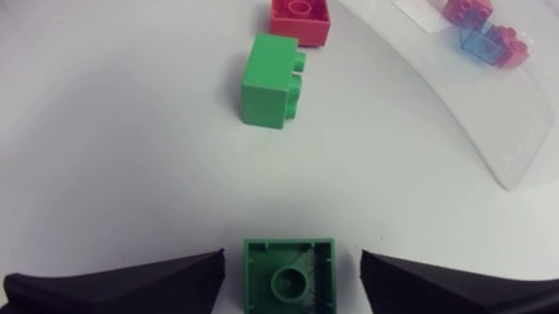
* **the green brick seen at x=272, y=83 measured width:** 2.3 centimetres
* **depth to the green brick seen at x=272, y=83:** 10.9 centimetres
